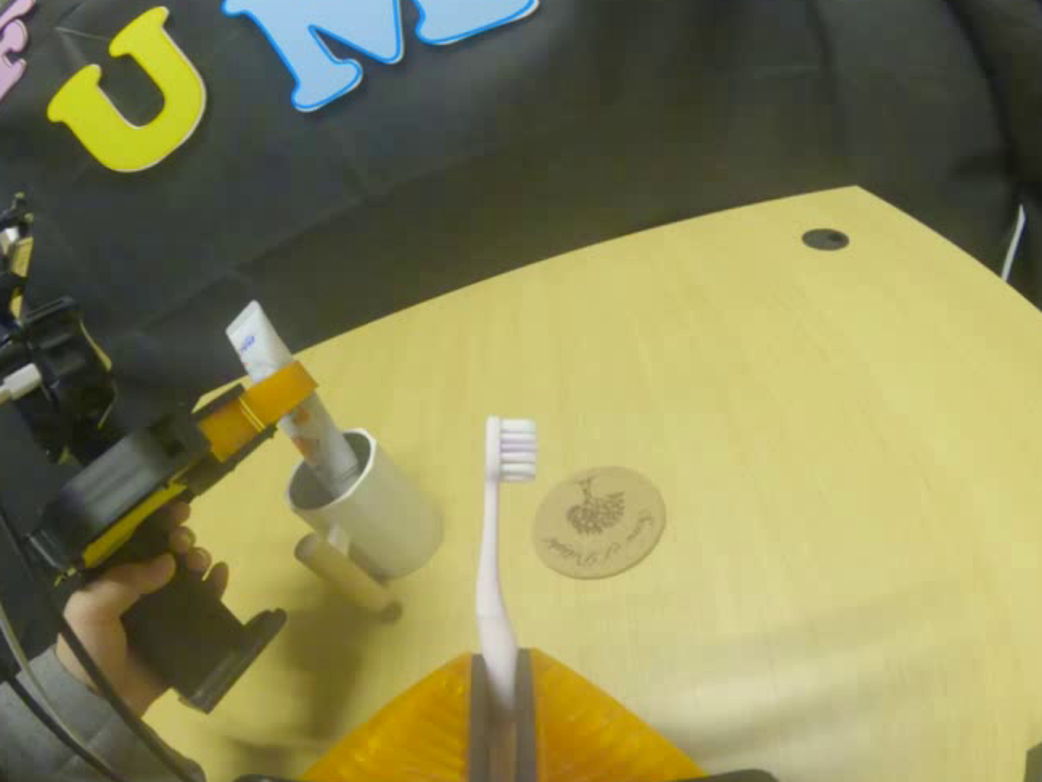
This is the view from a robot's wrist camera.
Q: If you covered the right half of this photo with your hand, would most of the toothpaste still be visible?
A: yes
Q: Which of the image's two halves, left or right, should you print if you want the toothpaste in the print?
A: left
